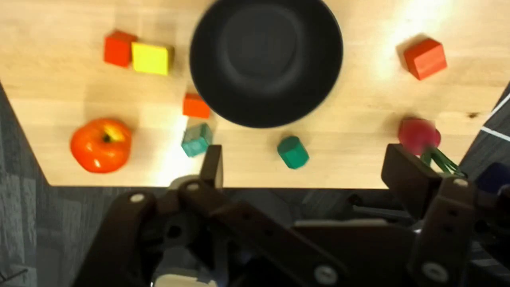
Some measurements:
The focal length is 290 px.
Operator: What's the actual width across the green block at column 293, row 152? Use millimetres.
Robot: 39mm.
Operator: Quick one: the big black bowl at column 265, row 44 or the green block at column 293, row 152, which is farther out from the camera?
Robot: The green block.
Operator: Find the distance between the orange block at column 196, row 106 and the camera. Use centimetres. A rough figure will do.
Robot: 40cm.
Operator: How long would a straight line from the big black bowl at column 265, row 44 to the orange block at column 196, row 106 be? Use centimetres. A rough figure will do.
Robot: 12cm.
